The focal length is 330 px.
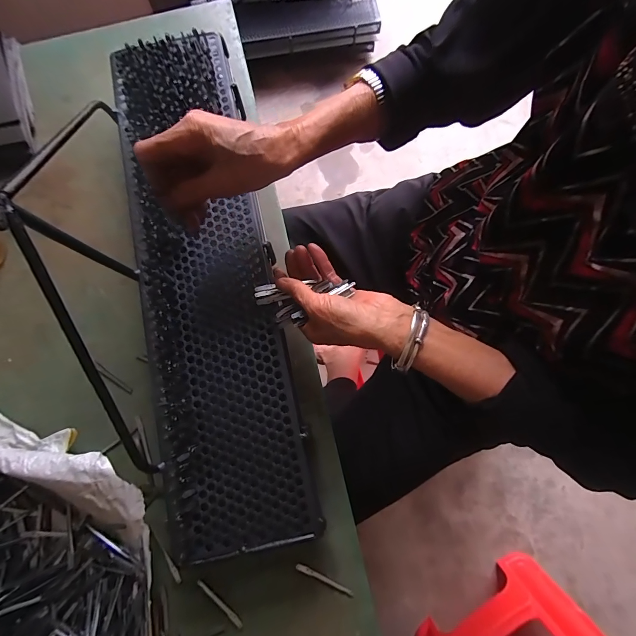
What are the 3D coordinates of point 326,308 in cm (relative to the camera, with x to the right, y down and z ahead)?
(0.7, -0.9, 30.4)

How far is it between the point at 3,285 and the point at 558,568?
4.401 ft

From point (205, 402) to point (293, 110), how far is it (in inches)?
47.59

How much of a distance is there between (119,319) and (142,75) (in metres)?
0.297

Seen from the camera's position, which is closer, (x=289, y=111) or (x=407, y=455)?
(x=407, y=455)

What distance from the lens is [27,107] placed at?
19.27 inches

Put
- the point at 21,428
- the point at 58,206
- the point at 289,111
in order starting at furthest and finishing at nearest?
the point at 289,111
the point at 58,206
the point at 21,428

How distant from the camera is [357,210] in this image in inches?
19.78

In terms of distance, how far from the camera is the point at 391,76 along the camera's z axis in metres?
0.320

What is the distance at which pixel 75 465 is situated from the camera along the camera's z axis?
34.1 centimetres

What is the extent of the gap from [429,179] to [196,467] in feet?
1.578

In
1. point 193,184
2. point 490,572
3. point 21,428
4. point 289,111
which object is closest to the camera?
point 193,184

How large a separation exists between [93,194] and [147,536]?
441mm

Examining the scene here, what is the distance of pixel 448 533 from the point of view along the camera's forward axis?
35.45 inches

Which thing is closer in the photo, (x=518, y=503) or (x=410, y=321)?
(x=410, y=321)

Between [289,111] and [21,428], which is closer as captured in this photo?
[21,428]

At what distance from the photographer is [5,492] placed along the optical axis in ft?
1.246

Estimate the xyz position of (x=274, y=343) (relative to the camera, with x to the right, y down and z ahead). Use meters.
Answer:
(-0.046, 0.027, 0.352)

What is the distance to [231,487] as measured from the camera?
1.095 feet

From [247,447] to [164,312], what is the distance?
16.3cm

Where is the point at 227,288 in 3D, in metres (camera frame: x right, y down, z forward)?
(-0.100, -0.033, 0.365)

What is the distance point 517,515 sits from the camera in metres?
0.909

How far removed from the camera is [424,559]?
34.53 inches
